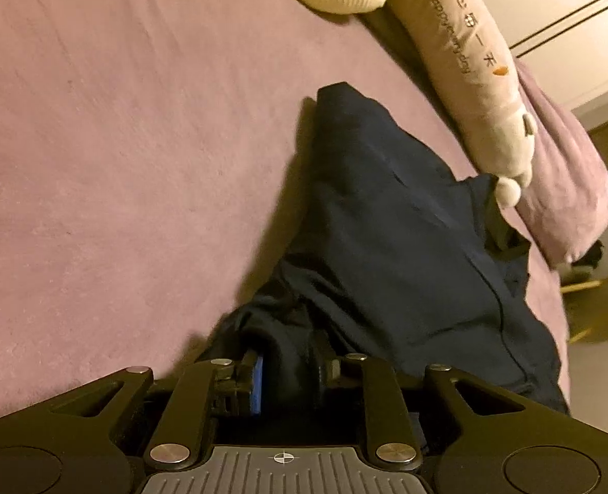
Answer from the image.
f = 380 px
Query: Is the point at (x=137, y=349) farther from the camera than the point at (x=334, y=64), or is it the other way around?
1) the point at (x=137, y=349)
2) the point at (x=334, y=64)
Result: 2
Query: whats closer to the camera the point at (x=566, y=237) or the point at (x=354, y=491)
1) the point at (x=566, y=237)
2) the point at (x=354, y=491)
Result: 2
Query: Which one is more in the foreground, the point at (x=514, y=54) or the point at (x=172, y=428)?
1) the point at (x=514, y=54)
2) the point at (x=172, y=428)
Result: 2
